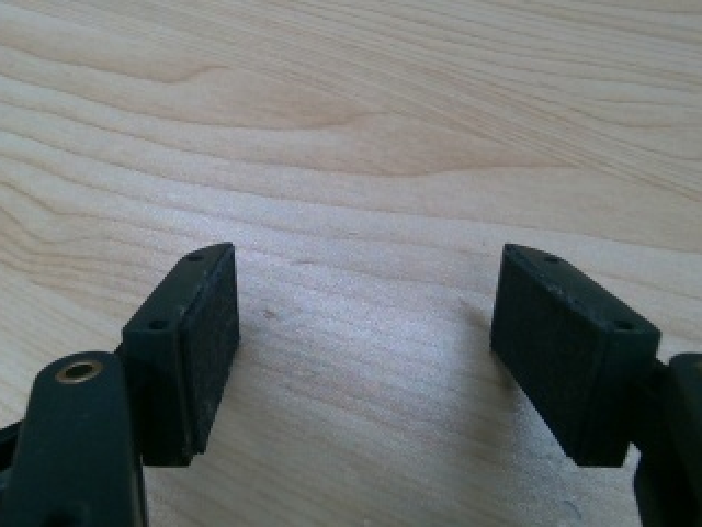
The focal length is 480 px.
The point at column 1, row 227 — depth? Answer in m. Approximately 0.12 metres.
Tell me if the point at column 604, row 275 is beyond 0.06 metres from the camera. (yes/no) yes
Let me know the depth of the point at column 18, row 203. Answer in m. Estimated at 0.12 metres.
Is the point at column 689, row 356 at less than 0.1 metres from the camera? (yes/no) yes
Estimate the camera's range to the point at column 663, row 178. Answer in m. 0.13 metres from the camera.
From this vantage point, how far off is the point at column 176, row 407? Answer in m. Depth: 0.07 metres.
